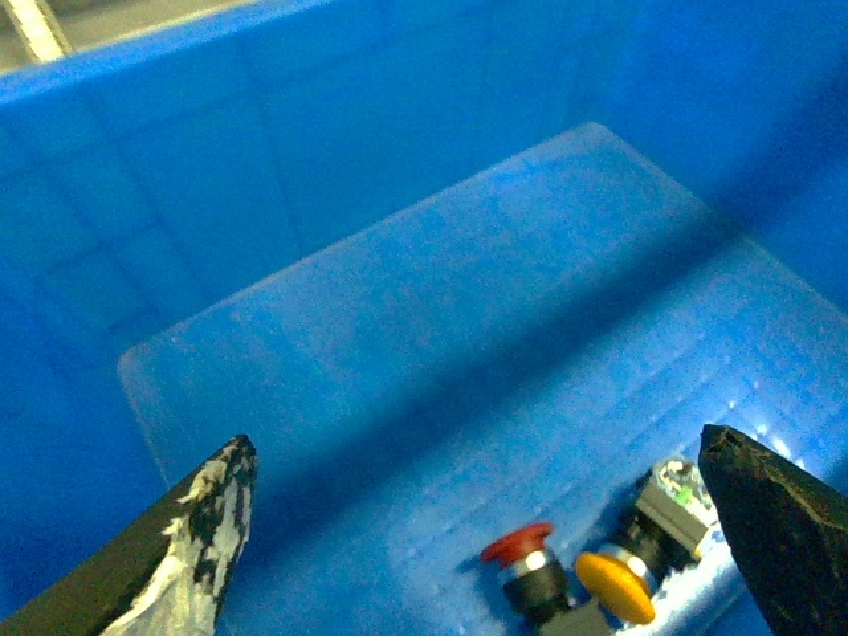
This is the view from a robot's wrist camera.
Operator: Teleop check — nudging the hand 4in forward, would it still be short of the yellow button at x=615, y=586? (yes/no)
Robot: No
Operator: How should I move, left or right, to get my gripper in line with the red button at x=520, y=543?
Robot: Right
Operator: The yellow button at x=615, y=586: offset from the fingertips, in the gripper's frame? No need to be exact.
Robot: Right by 7cm; down by 14cm; forward by 6cm
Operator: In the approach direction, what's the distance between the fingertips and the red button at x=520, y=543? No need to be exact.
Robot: 8cm
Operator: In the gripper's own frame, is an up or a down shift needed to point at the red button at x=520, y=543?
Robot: Down
